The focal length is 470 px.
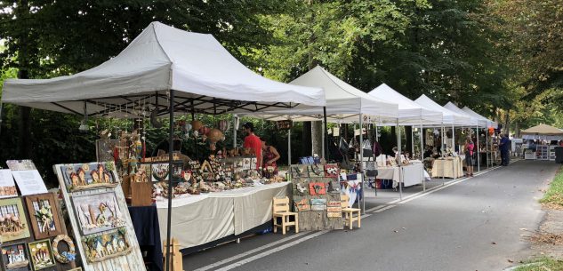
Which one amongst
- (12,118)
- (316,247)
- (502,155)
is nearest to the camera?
(316,247)

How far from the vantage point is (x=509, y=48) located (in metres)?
21.1

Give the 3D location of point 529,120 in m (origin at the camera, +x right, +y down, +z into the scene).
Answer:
(32.76, -2.00, 61.97)

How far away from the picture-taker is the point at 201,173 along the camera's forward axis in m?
7.57

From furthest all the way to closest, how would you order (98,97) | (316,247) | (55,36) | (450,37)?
(450,37) → (55,36) → (316,247) → (98,97)

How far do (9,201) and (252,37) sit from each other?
30.2 feet

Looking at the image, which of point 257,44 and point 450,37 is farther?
point 450,37

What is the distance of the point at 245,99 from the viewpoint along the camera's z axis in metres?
6.57

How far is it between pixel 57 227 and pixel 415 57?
18338 mm

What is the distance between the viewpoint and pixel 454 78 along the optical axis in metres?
25.8

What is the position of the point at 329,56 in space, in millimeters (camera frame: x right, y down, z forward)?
(1799, -2964, 17578)

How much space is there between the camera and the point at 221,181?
7.92 m

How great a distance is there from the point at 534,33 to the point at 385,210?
6.81 m

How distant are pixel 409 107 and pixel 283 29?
6072 millimetres

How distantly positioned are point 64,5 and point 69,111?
123 inches

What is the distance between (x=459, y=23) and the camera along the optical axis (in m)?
21.2

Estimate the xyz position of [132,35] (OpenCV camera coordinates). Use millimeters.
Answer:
(-3527, -2372, 11078)

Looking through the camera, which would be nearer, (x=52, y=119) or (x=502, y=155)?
(x=52, y=119)

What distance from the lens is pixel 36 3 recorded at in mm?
10188

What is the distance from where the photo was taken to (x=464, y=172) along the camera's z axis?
22.0 m

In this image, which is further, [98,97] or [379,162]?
[379,162]

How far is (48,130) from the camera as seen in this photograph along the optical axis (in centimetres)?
1257

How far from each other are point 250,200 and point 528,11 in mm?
9558
